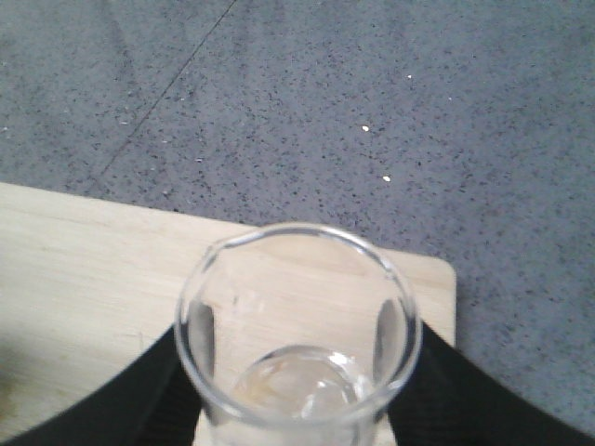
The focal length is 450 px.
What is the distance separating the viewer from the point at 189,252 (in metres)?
0.222

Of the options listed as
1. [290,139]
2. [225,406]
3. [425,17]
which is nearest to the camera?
[225,406]

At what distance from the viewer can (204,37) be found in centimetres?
40.0

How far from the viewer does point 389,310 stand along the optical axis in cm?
10.3

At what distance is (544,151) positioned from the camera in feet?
0.943

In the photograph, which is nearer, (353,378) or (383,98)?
(353,378)

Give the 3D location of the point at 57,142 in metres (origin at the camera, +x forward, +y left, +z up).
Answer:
(0.310, 0.165, 0.048)

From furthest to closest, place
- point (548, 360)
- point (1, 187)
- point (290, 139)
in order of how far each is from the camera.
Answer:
point (290, 139)
point (1, 187)
point (548, 360)

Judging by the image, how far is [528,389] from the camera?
19.0 centimetres

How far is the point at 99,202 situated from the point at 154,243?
46 millimetres

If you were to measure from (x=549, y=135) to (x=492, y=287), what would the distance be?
0.133 meters

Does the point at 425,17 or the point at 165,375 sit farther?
the point at 425,17

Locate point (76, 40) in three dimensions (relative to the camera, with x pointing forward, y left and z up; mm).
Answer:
(404, 197, 152)

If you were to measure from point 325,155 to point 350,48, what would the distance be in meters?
0.135

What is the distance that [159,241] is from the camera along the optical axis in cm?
22.8

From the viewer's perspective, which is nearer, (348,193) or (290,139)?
(348,193)

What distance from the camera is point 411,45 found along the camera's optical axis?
1.241ft

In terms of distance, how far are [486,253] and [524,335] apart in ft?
0.153

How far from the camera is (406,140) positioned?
300mm

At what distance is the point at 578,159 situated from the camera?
0.924 ft

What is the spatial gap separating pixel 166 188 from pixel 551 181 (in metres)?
0.229

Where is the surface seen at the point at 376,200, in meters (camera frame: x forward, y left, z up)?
(0.266, -0.044, 0.008)

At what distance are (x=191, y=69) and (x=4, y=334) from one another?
24.2 centimetres
